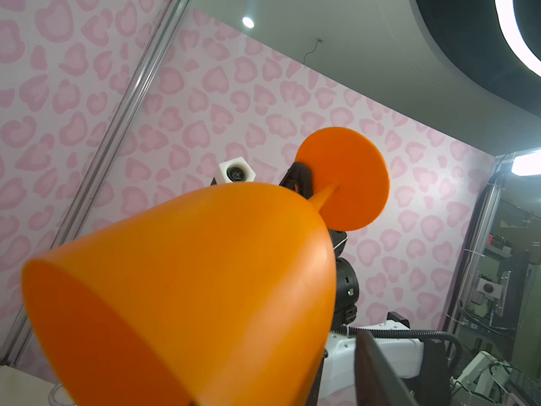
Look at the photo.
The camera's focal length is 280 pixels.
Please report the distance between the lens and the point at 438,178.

About 79.0 cm.

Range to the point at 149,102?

About 78.1 cm.

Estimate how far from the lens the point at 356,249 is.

About 79.1 cm.

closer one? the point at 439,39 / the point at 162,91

The point at 162,91.

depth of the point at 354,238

About 79.1 cm.

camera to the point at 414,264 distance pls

About 78.5 cm.

